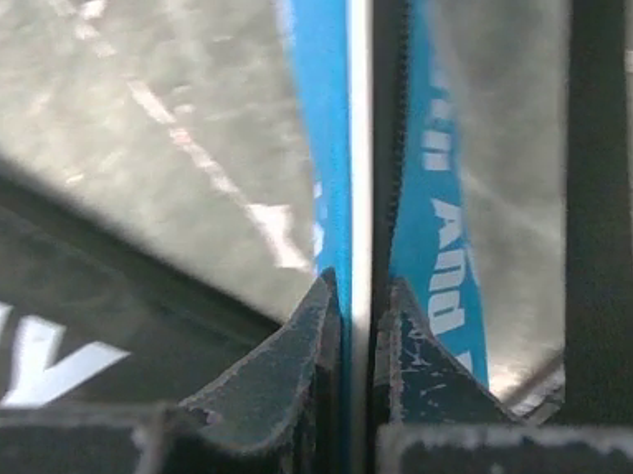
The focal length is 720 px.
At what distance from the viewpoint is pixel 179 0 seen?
1.052 feet

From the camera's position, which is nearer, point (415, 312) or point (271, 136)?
point (415, 312)

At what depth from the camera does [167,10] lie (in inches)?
12.66

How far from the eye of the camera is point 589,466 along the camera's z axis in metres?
0.032

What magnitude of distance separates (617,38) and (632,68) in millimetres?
15

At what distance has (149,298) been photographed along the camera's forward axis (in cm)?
32.5

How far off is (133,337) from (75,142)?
0.092 metres

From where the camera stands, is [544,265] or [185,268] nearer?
[544,265]

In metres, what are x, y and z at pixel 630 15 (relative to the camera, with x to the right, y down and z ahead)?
(0.137, -0.096, 0.292)

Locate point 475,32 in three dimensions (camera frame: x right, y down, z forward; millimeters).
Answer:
(70, -90, 303)

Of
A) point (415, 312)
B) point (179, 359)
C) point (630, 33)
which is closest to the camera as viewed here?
point (415, 312)

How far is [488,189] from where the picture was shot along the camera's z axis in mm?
309

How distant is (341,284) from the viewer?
13.2 cm

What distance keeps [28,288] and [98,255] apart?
31 mm

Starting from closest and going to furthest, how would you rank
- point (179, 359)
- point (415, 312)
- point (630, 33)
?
point (415, 312) → point (630, 33) → point (179, 359)

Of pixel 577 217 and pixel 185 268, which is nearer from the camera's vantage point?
pixel 577 217

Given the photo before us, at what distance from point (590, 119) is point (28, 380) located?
0.879 ft

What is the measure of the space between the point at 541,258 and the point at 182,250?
0.529ft

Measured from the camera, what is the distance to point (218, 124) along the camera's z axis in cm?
32.4

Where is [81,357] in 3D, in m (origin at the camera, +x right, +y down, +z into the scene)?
(-0.100, 0.052, 0.325)

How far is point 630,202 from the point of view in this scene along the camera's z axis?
0.986 feet

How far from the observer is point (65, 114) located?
334mm

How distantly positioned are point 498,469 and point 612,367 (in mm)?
304
